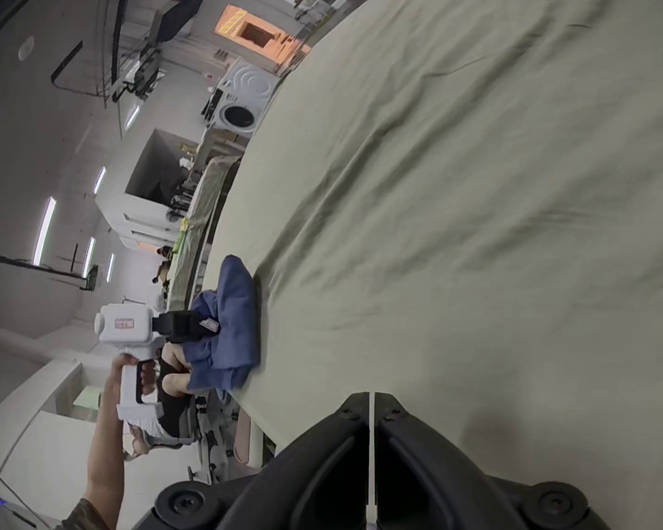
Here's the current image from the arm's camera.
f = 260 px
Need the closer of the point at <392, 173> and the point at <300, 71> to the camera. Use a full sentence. Of the point at <392, 173> and the point at <300, 71>, nearest the camera position is the point at <392, 173>.
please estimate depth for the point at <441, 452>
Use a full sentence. The depth of the point at <441, 452> is 57 millimeters.
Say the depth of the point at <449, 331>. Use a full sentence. Looking through the camera, the point at <449, 331> is about 135 millimeters away.
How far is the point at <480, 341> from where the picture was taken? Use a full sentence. The camera sees the point at <480, 341> at a depth of 119 millimeters.
